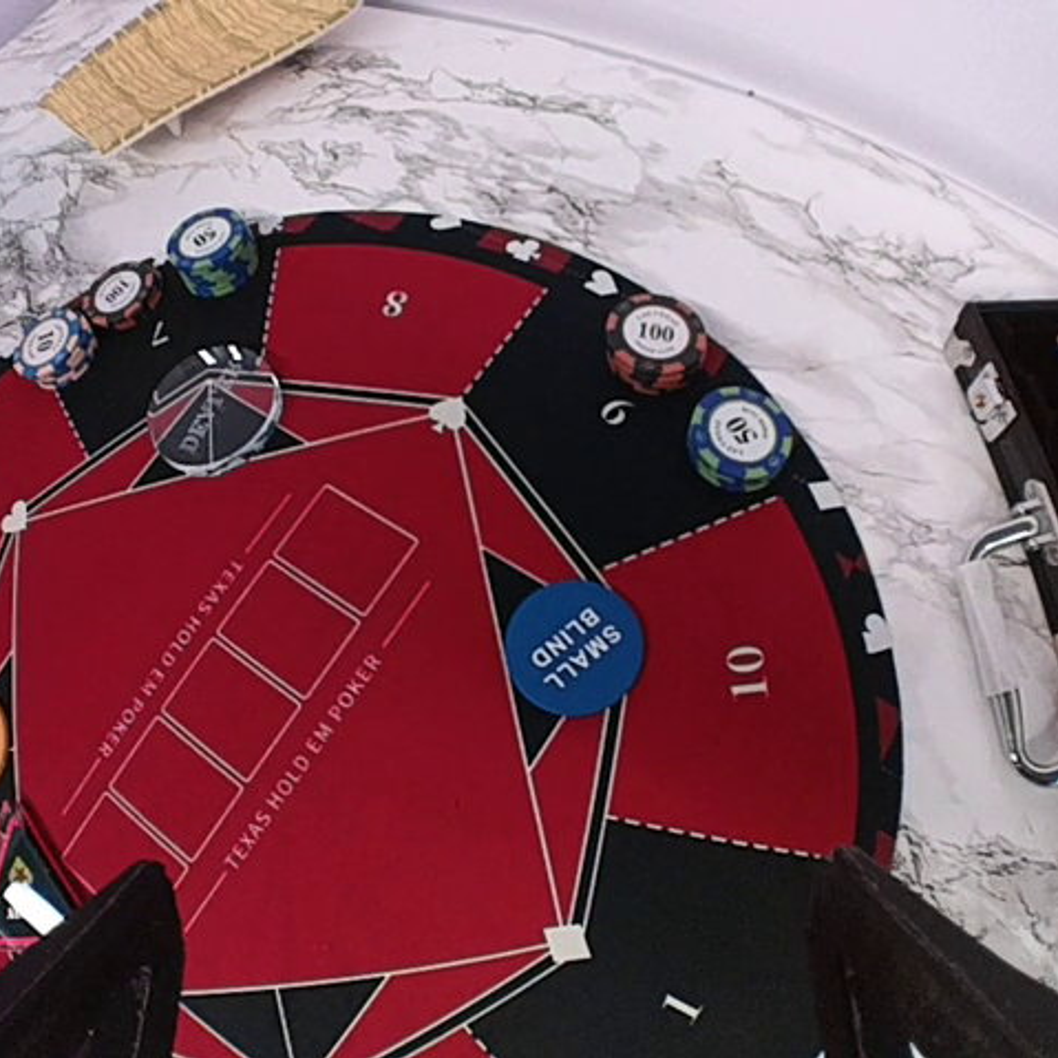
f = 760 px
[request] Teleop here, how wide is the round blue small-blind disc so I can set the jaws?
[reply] 48 millimeters
